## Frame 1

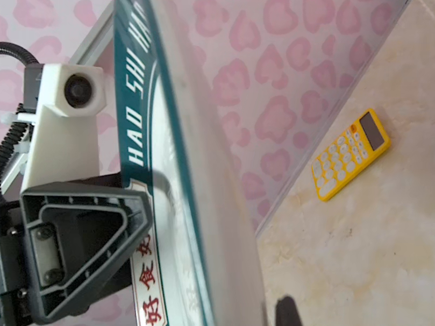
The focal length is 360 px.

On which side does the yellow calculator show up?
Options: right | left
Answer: right
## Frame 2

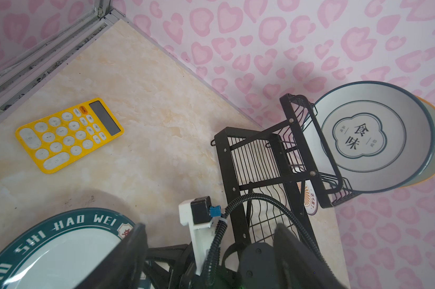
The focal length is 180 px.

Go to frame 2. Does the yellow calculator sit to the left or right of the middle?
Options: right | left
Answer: left
